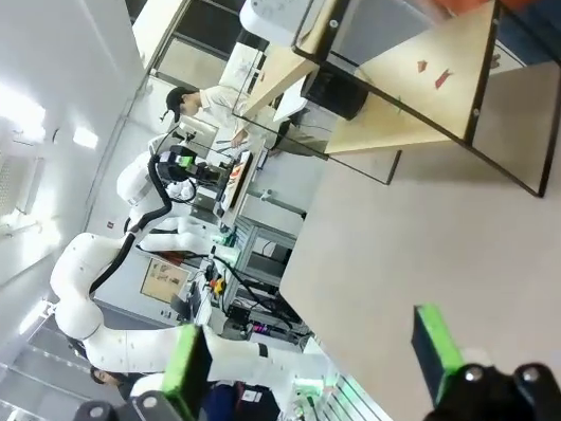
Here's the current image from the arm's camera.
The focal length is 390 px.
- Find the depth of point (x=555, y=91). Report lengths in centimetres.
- about 45.1 cm
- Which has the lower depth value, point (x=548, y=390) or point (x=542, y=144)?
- point (x=548, y=390)
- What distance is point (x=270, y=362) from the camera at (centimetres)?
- about 97.4 cm
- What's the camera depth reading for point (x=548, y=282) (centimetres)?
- about 36.5 cm
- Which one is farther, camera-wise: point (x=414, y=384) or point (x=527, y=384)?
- point (x=414, y=384)
